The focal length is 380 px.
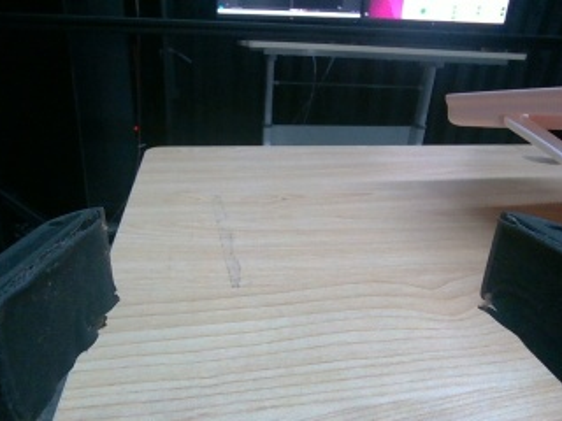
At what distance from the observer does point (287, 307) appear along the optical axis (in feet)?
0.66

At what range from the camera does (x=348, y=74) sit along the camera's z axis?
4.134 feet

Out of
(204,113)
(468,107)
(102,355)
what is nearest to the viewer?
(102,355)

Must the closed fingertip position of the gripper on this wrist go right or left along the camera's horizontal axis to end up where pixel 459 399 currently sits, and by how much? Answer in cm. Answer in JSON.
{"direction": "right", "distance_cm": 6.8}

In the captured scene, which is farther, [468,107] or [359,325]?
[468,107]

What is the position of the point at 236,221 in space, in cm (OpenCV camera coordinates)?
(-3.4, 0.9, 28.7)

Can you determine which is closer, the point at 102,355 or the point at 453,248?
the point at 102,355

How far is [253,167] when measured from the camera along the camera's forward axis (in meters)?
0.40

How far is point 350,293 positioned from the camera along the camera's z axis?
0.22 m

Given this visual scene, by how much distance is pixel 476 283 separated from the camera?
238 millimetres

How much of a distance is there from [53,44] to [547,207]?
3.142 feet

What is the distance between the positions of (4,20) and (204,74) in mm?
623

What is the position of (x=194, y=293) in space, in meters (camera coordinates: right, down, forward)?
(-0.047, 0.045, 0.204)

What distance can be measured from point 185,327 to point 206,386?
0.04 metres

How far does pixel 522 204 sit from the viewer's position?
1.210ft

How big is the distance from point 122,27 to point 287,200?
0.52 metres

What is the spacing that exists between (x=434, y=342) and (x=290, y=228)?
0.13m

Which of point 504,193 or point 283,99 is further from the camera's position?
point 283,99

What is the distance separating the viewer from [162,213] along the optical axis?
0.960 feet

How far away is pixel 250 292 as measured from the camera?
21.2 centimetres

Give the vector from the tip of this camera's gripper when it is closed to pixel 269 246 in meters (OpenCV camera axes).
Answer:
(-0.012, 0.017, 0.146)

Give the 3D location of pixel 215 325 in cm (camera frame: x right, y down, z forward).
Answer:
(-3.2, 5.6, 18.3)

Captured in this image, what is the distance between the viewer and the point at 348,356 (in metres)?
0.17

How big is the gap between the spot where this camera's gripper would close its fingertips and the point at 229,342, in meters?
0.08

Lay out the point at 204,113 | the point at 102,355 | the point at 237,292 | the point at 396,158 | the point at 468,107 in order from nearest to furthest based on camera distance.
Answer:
the point at 102,355, the point at 237,292, the point at 468,107, the point at 396,158, the point at 204,113

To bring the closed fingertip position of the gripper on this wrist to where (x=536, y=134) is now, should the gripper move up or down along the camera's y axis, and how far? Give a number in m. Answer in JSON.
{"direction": "up", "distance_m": 0.064}

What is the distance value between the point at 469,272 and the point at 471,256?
0.077 feet
